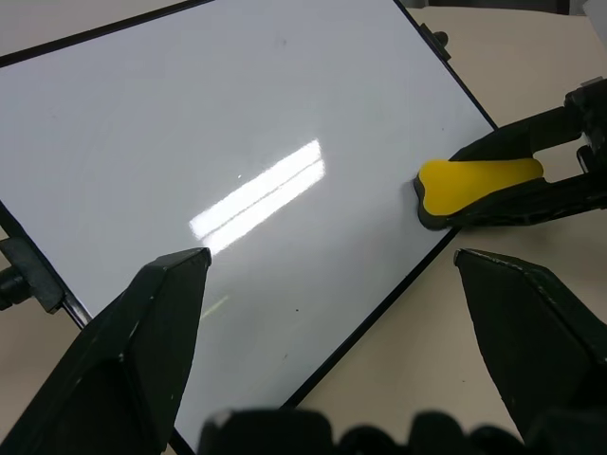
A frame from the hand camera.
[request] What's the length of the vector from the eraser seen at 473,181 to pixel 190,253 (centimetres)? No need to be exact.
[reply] 16 cm
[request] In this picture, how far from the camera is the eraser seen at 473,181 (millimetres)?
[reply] 200 mm
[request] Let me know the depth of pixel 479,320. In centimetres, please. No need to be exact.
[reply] 9 cm
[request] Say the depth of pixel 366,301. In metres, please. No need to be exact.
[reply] 0.19 m
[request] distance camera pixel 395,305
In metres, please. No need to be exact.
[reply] 0.20 m
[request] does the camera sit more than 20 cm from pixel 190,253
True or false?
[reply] False
